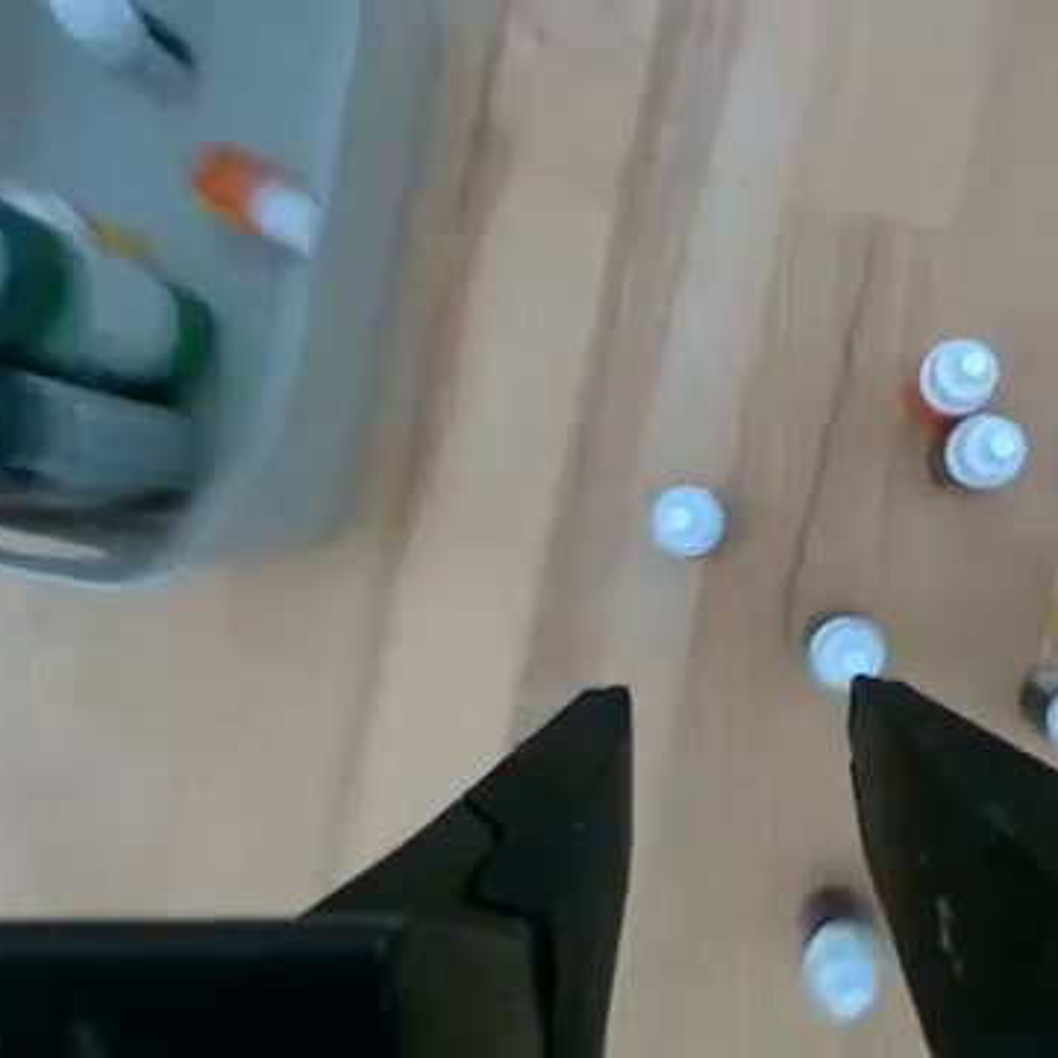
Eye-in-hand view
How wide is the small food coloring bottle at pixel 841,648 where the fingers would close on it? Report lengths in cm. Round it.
2 centimeters
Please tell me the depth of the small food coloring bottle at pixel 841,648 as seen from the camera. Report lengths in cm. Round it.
23 centimeters
